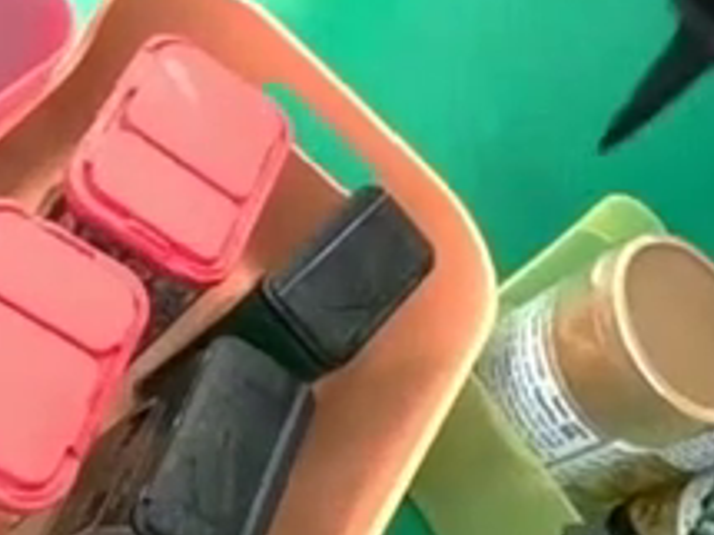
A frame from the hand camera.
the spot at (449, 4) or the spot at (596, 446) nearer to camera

the spot at (596, 446)

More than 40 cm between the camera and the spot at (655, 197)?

yes

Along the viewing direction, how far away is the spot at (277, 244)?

35.9 cm

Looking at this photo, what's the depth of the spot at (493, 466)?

34.4 cm

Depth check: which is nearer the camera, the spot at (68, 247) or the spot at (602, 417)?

the spot at (68, 247)

